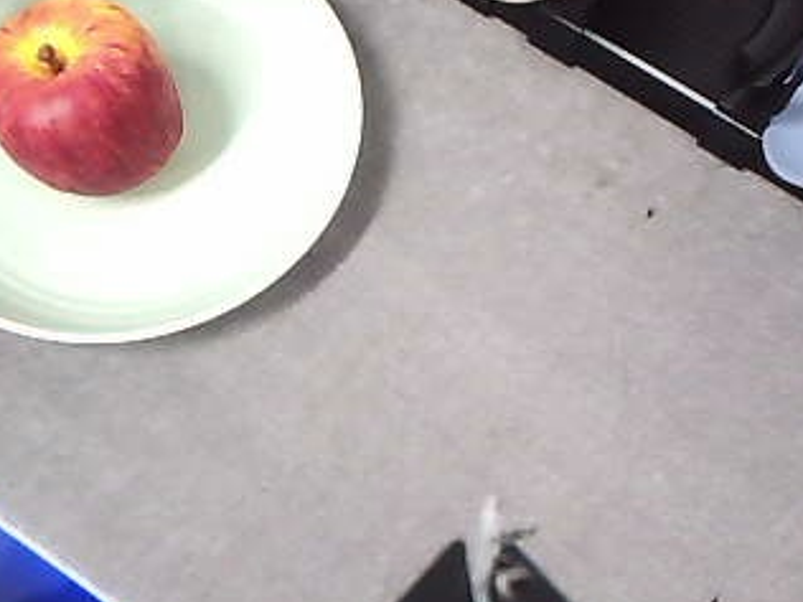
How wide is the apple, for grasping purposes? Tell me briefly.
Approximately 6.9 cm.
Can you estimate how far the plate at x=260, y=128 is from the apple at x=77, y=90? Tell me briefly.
Just about 8.9 cm.
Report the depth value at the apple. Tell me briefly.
42.0 cm.
